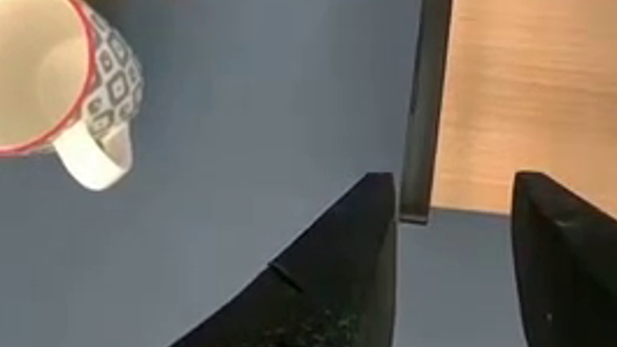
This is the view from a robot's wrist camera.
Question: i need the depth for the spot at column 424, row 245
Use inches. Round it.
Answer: 17 inches

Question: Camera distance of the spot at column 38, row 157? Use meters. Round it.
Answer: 0.47 meters

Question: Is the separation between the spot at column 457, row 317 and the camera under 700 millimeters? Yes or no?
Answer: yes

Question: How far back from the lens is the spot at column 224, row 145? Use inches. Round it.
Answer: 18 inches

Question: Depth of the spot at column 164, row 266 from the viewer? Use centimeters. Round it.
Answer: 45 centimeters

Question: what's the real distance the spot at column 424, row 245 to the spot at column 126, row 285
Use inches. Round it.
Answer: 7 inches

